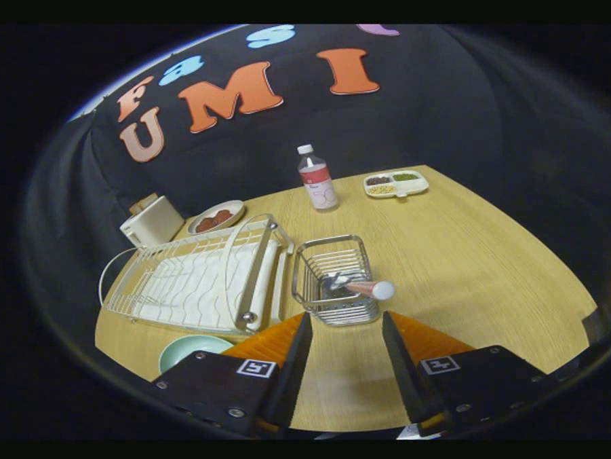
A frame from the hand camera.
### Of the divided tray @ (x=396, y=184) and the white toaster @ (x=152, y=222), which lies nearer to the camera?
The divided tray, it seems.

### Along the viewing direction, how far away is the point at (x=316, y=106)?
I'd estimate 618 mm.

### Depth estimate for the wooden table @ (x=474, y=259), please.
About 263 mm from the camera.

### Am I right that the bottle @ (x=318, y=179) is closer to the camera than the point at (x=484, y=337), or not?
No.

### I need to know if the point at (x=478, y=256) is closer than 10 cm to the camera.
No.

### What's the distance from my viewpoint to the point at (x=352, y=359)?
It's 204 mm away.

